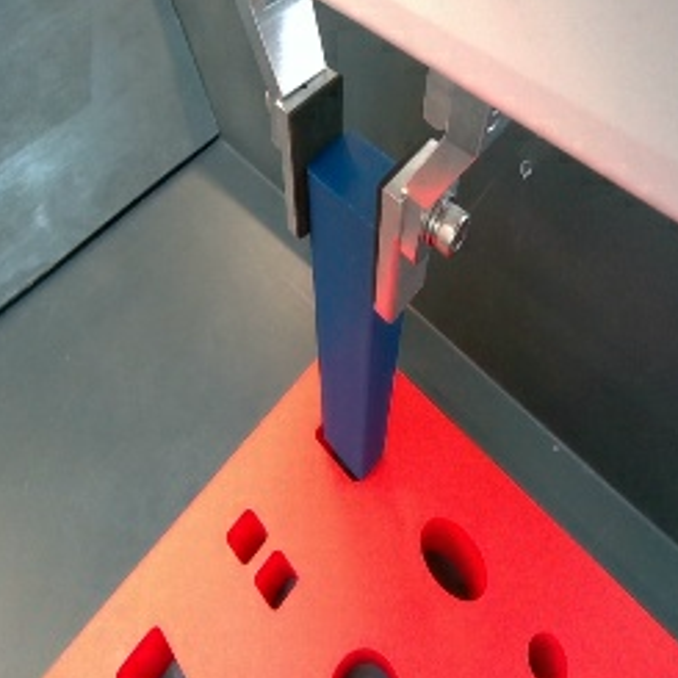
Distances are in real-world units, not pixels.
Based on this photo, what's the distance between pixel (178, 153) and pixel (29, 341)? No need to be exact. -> 8 in.
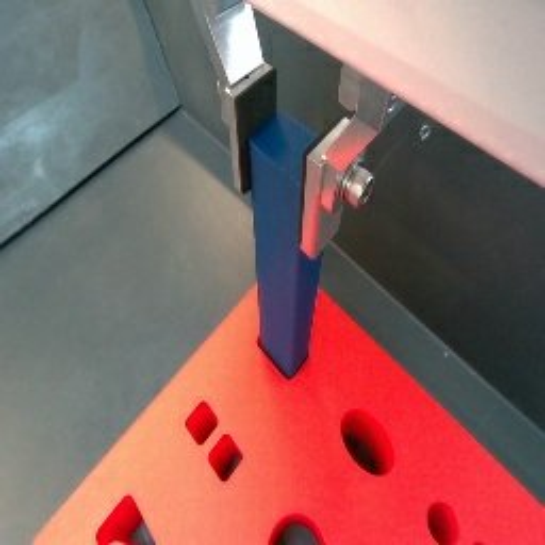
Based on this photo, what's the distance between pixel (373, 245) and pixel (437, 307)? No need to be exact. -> 3 in.
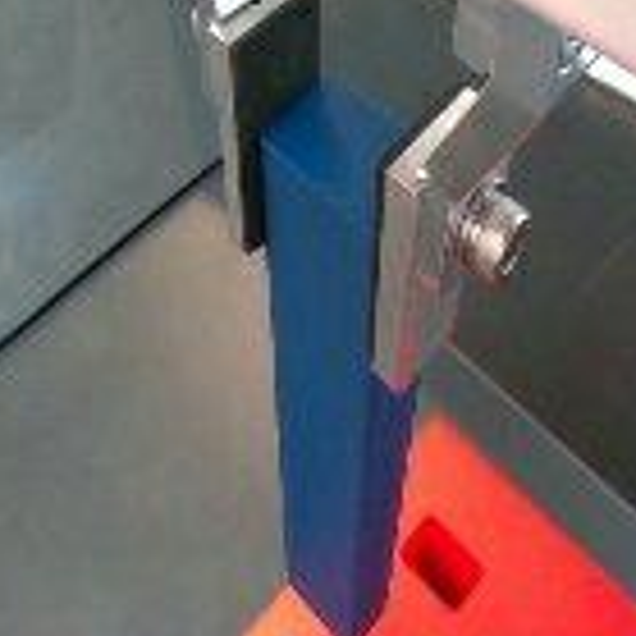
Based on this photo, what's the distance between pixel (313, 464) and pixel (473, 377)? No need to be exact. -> 11 in.
